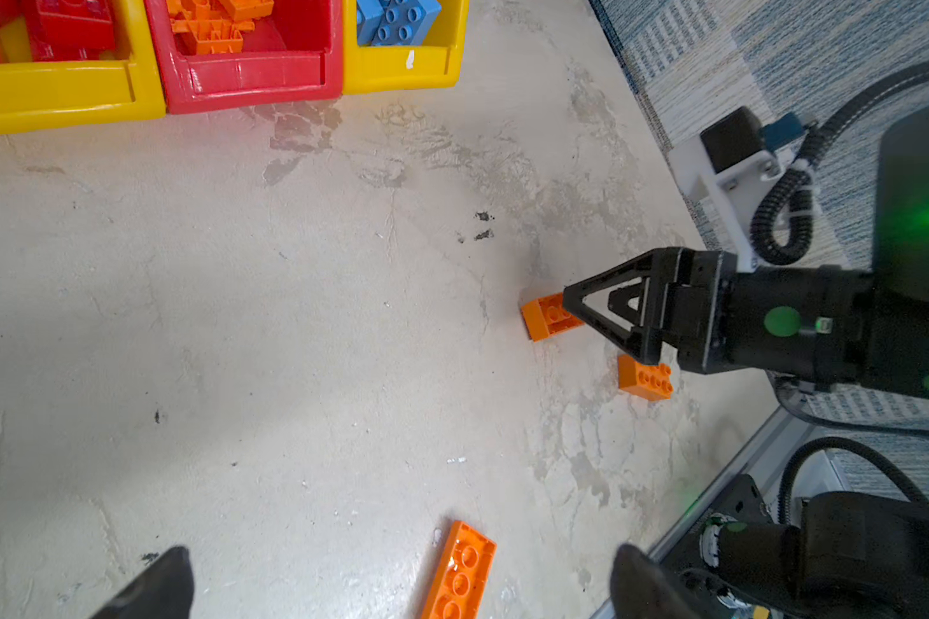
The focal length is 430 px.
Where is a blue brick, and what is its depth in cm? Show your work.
Pixel: (413, 7)
Edge pixels: (387, 5), (430, 28)
Size in pixels = sqrt((430 - 387)^2 + (28 - 5)^2) = 49 px
Real size ≈ 3.8 cm
Distance from the camera = focal length * real size / size in pixels = 430 * 3.8 / 49 = 33.3 cm
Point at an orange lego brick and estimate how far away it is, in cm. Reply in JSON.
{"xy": [455, 593], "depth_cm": 26.7}
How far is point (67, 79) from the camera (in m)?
0.21
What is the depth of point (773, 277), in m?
0.24
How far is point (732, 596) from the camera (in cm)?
35.2
